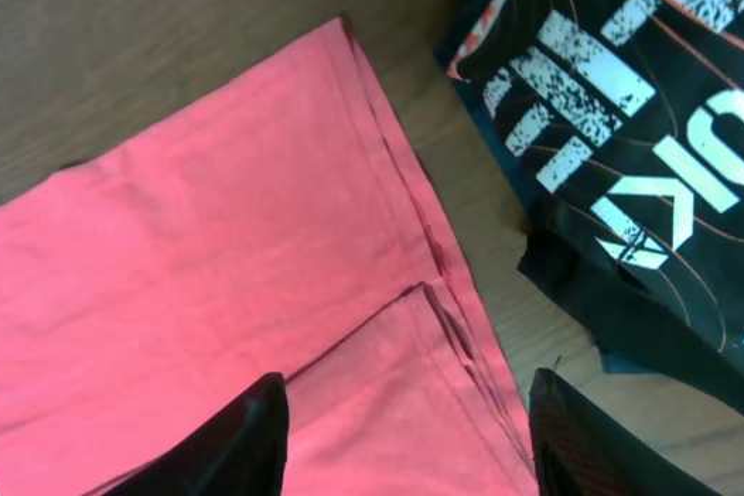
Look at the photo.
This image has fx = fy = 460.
Prompt: Does the T-shirt at (672,93) lie closer than 10 cm to the tips of the claw?
(A) No
(B) Yes
Response: A

